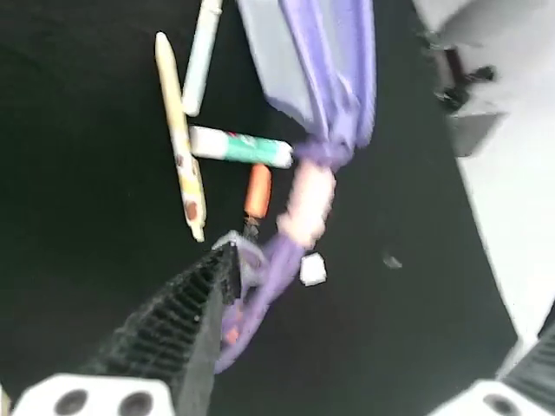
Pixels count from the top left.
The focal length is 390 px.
Tell me if the surface at column 280, row 298 is farther away than the pens at column 177, row 130.

Yes.

Tell me if the surface at column 66, row 175 is farther away than the surface at column 521, row 312.

No.

Tell me if the surface at column 58, row 130 is farther away than the surface at column 209, row 97.

No.

What distance is there between the surface at column 280, row 298 and the pens at column 177, row 130? No need to be exact.

~17 centimeters.

At what distance from the camera does the surface at column 153, row 13 appear? No need to be exact.

~28 centimeters.

Can you tell how far the surface at column 145, row 80 is from the camera? No need to be exact.

~27 centimeters.

need distance the surface at column 153, row 13 to the surface at column 209, row 97
No need to be exact.

~7 centimeters.

